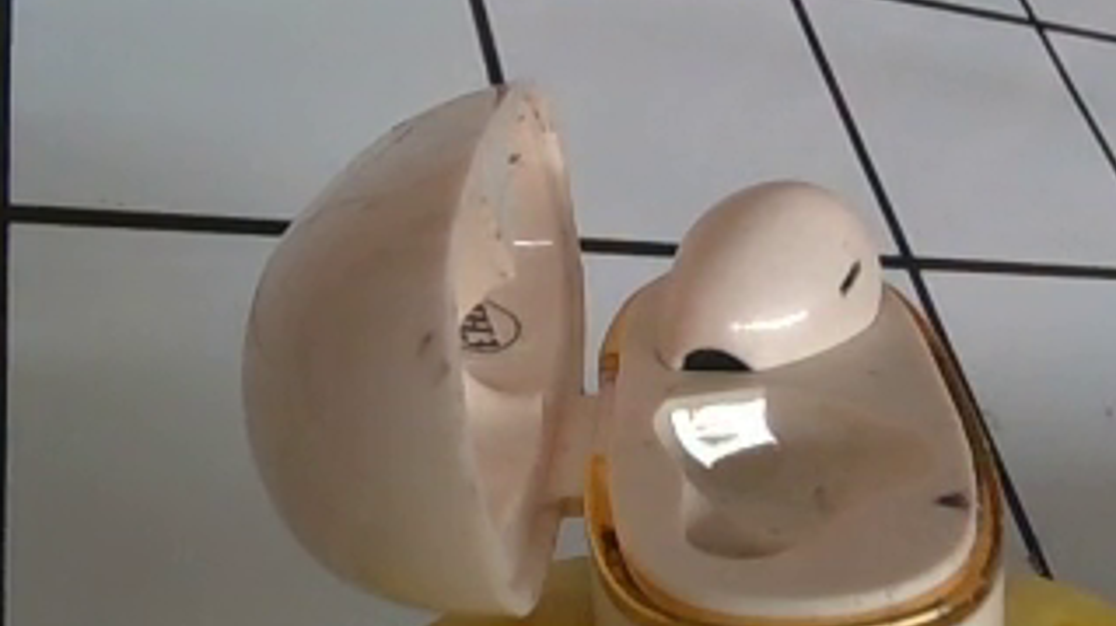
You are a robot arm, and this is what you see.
<question>A guess about which side of the earbud located at column 778, row 271 the lid located at column 421, row 313 is on turned out correct. Which side was guessed, right or left?</question>
<answer>Left.</answer>
<question>After rotating the picture a whole turn, is the earbud located at column 778, row 271 on the left or right of the lid located at column 421, row 313?</question>
<answer>Right.</answer>
